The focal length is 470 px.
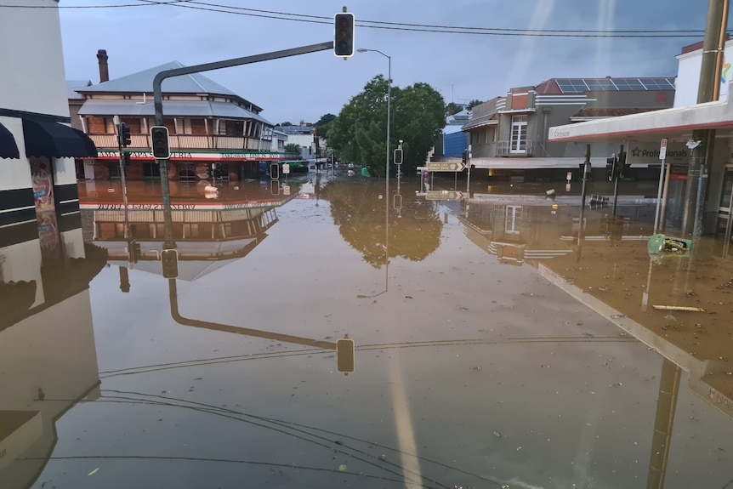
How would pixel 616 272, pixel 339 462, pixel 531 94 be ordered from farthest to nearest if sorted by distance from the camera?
pixel 531 94 > pixel 616 272 > pixel 339 462

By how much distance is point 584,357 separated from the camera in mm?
6262

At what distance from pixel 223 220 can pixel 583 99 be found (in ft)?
109

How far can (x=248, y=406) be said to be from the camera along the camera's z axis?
502 centimetres

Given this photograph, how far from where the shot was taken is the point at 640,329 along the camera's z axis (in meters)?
7.22

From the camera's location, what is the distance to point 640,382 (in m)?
5.58

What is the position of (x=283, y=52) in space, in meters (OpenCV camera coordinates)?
(-2.00, -4.63, 11.40)

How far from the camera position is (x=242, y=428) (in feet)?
15.1

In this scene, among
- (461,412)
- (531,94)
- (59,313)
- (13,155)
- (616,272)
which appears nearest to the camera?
(461,412)

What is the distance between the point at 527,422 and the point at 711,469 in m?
1.51

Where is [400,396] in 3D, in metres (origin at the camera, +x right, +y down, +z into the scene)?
(0.37, 1.69, 5.25)

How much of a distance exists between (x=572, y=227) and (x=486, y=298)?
402 inches

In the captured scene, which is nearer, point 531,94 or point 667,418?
point 667,418

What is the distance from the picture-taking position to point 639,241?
47.4 feet

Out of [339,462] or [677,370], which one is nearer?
[339,462]

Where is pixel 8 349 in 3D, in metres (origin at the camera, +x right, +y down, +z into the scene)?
(-4.88, 1.44, 6.46)

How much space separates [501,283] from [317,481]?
22.4 feet

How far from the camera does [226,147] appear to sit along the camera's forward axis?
40.5m

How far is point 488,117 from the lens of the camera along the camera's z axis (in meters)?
43.1

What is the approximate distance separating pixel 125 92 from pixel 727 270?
42.9 meters

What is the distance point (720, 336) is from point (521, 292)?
315cm

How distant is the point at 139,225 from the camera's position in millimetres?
17625

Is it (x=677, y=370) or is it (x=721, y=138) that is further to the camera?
(x=721, y=138)
